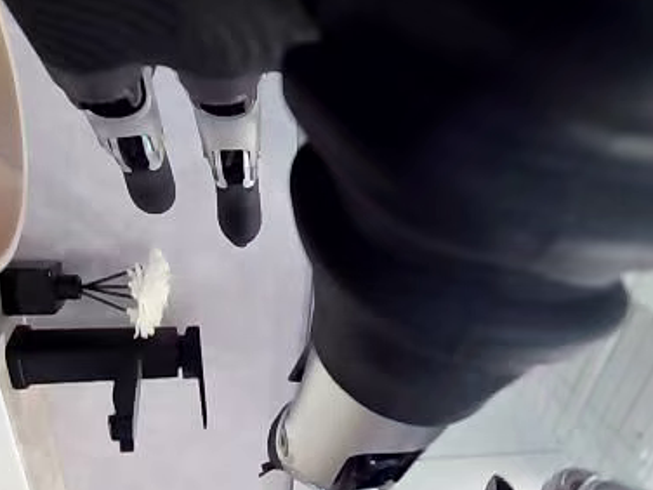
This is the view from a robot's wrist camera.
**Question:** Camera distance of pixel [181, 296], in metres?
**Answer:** 0.541 metres.

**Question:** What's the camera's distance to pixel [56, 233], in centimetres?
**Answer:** 48.1 centimetres.

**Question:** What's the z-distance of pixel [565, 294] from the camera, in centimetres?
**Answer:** 11.3 centimetres.

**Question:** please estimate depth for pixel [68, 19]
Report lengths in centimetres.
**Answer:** 7.0 centimetres.

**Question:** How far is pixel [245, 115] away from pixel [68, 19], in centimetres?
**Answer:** 8.6 centimetres.

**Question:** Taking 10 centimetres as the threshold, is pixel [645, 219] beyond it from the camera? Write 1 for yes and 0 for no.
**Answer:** 0

